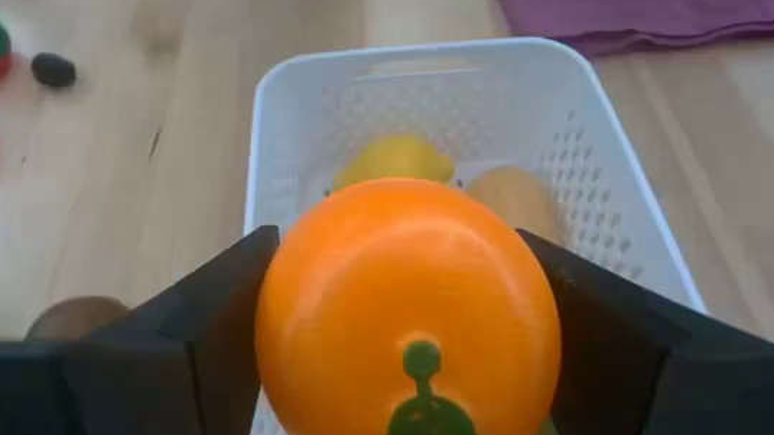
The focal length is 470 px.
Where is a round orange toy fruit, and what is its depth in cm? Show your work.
Position in the image: (407, 324)
Edges: (257, 312), (556, 312)
Span in pixels = 556 - 257 = 299 px
Actual span ≈ 4.8 cm
Depth = focal length * actual span / span in pixels = 470 * 4.8 / 299 = 7.5 cm
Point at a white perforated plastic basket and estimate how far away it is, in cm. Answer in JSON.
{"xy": [504, 98], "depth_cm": 24.0}
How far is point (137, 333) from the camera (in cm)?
6.2
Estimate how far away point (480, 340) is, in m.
0.068
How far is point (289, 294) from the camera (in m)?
0.073
